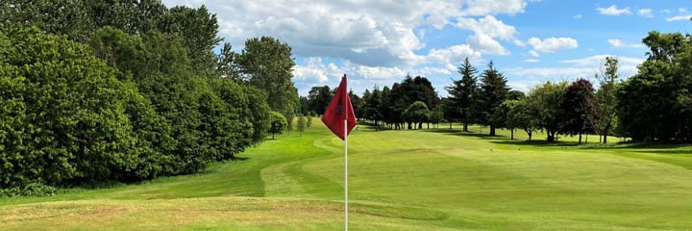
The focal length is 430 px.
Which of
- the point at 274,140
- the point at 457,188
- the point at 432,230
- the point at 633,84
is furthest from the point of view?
the point at 274,140

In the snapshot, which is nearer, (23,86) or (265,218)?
(265,218)

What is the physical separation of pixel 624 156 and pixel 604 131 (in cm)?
4239

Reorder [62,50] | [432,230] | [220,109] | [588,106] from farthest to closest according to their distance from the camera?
[588,106], [220,109], [62,50], [432,230]

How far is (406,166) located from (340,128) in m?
20.7

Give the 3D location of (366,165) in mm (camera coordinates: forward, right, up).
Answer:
(32438, 1549, -3710)

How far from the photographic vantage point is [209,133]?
120 feet

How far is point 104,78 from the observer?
2781 centimetres

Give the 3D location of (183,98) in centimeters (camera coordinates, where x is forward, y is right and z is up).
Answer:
(3453, -1300, 134)

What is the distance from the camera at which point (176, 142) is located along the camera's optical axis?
32.7 meters

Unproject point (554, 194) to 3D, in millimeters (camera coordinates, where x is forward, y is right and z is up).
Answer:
(17766, 8542, -3255)

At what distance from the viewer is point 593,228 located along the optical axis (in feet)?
37.4

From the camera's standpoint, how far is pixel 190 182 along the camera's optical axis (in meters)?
29.9

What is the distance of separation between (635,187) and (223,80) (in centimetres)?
3708

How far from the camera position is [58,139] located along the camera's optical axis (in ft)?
84.1

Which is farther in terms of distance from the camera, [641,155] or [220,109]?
[220,109]

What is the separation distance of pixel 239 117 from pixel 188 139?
10.6 metres

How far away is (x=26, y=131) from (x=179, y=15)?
3870 centimetres

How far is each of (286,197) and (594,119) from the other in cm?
5957

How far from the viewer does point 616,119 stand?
63875 millimetres

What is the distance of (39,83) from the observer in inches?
968

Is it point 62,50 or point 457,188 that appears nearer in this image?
point 457,188

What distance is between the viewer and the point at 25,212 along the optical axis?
13703 millimetres
